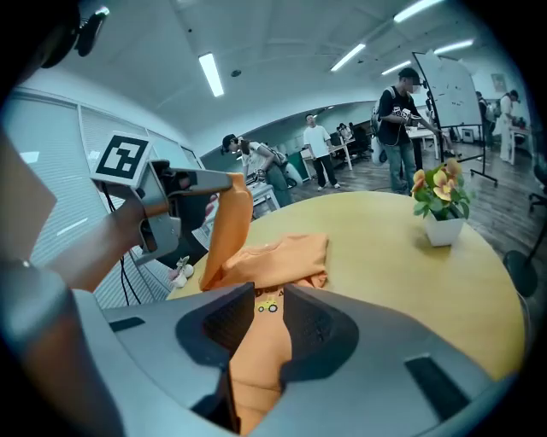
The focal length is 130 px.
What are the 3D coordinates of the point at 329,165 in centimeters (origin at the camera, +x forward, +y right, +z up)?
(244.7, 124.3, 117.0)

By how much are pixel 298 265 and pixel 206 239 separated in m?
1.847

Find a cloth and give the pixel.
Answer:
[255, 366]

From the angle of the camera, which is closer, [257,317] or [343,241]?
[257,317]

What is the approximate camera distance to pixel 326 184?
288.8 cm

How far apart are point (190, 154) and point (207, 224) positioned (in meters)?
2.420

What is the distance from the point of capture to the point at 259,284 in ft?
0.883

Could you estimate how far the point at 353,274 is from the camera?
21.5 centimetres

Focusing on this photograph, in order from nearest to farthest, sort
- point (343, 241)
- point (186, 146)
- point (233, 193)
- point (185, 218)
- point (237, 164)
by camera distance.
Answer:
point (185, 218), point (233, 193), point (343, 241), point (186, 146), point (237, 164)

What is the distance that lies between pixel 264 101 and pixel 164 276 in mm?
4400

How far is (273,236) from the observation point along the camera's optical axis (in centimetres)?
49.1

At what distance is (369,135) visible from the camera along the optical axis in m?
3.117

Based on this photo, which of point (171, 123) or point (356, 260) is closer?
point (356, 260)

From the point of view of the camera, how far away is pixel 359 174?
2508 millimetres

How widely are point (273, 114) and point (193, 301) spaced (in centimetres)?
437.1

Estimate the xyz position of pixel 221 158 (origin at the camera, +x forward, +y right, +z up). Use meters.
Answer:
(3.746, -1.549, 2.000)

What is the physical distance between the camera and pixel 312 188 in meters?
3.091

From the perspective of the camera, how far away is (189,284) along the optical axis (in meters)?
0.448
